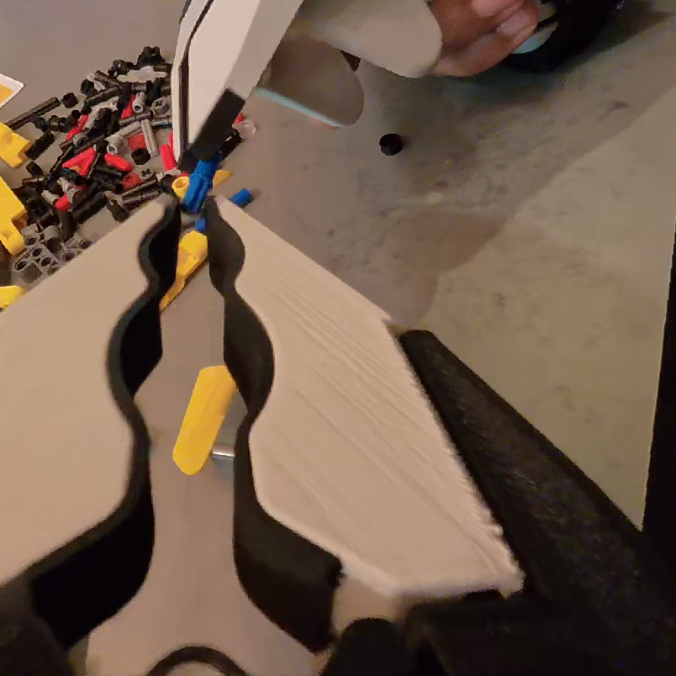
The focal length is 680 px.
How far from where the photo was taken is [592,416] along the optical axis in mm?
187

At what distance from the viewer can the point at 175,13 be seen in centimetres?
33.2

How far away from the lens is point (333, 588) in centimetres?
7.1

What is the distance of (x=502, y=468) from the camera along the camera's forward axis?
0.083m

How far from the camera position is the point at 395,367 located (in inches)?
3.70

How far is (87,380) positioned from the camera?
0.274ft

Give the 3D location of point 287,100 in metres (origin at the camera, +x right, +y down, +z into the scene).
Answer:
(-0.015, -0.068, 0.188)

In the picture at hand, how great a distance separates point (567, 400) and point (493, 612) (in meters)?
0.128

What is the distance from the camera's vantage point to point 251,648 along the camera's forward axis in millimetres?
171

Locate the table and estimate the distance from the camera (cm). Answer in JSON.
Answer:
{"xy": [483, 251], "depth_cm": 21.8}

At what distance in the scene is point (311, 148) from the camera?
0.257 m

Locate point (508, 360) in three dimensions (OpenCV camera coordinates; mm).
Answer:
(43, 4, 199)

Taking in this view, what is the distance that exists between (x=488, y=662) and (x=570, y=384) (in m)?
0.135
